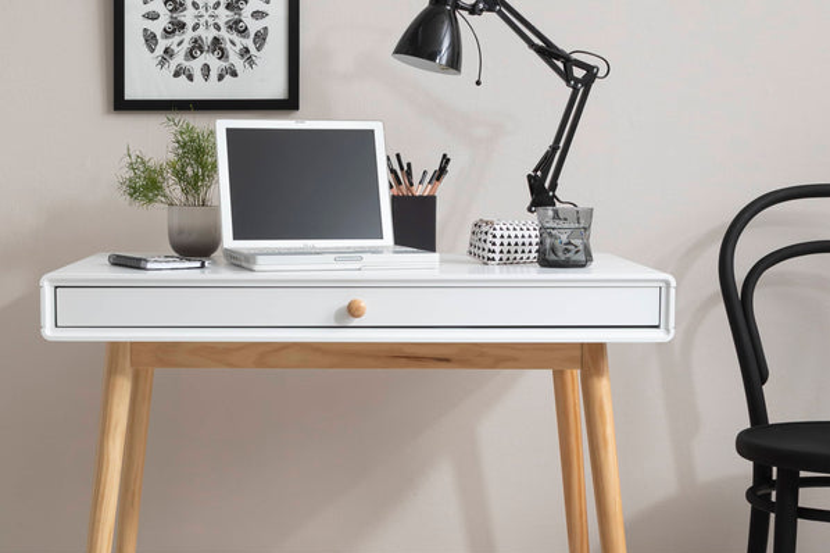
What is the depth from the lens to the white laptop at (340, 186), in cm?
201.0
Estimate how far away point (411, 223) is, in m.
2.07
